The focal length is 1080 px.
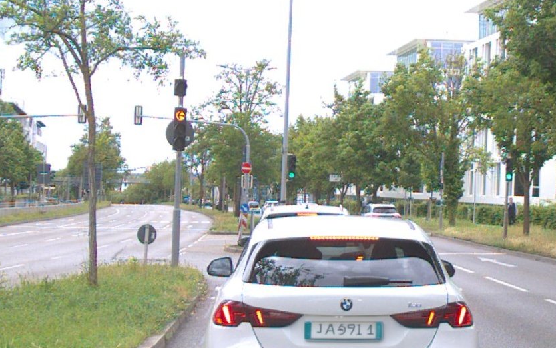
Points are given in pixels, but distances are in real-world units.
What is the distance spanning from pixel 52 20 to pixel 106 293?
3.78 meters

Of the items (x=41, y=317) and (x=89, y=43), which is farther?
(x=89, y=43)

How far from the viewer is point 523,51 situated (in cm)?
3213

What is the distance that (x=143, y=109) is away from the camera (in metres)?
58.6

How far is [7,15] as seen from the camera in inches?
566

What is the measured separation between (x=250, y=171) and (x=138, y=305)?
45106 mm

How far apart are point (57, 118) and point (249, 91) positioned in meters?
21.7

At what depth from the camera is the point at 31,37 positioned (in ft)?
55.1

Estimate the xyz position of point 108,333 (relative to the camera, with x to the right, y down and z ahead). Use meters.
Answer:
(-1.72, 1.54, 10.94)

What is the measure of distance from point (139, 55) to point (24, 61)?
258 centimetres

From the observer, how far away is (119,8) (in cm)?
1582

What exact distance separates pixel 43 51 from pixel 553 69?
21.6m

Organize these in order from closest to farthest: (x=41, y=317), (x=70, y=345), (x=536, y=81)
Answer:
(x=70, y=345)
(x=41, y=317)
(x=536, y=81)

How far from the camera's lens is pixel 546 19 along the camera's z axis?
3344 centimetres

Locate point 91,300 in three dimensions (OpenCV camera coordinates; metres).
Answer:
(-2.48, 1.61, 14.46)

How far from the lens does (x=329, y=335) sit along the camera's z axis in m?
6.46

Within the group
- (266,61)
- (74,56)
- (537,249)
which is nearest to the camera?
(74,56)

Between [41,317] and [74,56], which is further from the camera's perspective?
[74,56]

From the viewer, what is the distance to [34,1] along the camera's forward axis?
14.8 m

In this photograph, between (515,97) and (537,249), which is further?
(515,97)

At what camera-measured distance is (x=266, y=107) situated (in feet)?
253

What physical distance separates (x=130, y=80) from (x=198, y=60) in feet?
5.48

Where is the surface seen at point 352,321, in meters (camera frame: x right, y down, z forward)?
(0.46, 0.85, 6.51)
